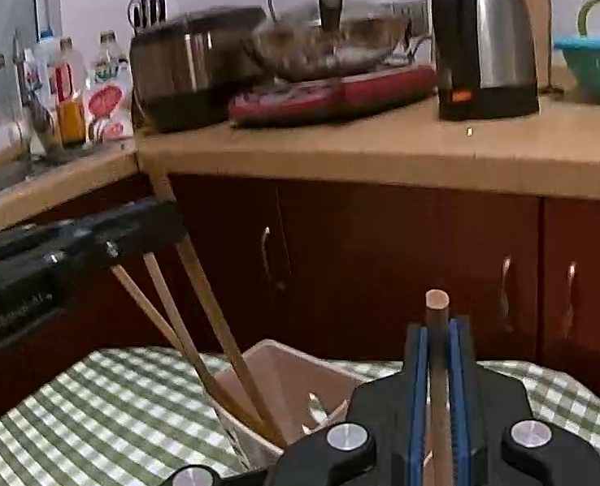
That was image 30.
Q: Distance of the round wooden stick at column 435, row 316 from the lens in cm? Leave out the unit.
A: 11.8
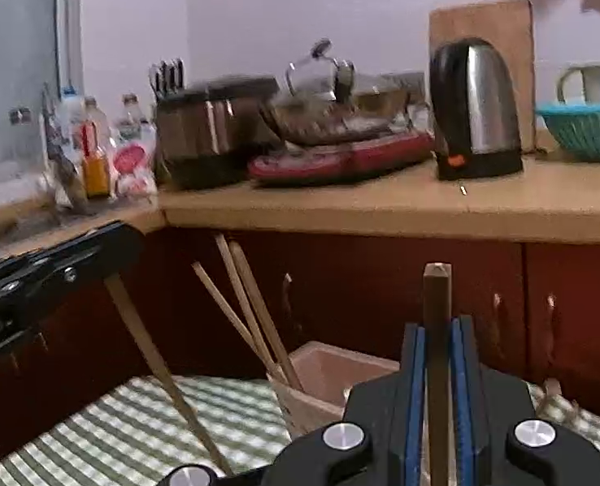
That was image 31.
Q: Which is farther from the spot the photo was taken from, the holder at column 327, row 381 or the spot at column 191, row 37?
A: spot at column 191, row 37
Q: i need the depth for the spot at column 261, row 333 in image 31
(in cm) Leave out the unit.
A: 38.0
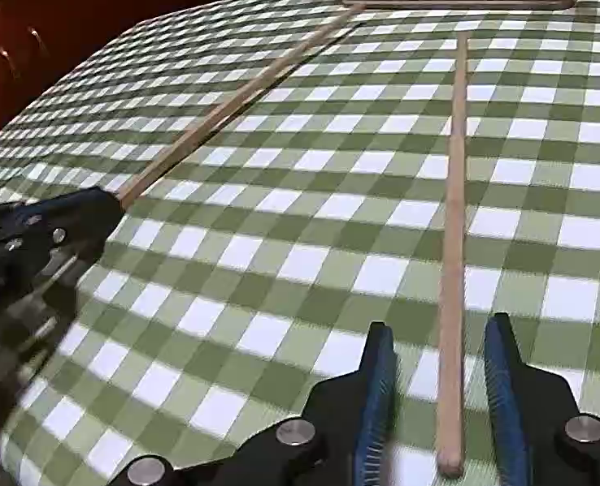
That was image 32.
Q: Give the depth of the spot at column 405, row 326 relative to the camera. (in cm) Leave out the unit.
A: 13.7
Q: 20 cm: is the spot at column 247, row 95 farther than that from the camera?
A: yep
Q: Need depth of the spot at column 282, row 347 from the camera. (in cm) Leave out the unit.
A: 14.8
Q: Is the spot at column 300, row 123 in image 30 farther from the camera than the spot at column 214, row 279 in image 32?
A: yep
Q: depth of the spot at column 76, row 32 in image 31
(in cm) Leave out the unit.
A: 138.4
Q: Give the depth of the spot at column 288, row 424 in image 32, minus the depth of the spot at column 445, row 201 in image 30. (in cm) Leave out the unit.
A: -44.6
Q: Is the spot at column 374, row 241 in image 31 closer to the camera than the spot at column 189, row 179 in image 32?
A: nope
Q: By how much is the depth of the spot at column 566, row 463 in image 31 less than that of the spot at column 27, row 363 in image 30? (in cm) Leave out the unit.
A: 69.6
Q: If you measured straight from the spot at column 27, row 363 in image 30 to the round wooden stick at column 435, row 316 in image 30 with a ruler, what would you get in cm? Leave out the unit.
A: 85.0
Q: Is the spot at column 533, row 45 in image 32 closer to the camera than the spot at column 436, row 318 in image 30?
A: nope
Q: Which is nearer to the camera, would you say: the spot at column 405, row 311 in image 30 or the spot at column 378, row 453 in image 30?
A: spot at column 378, row 453 in image 30
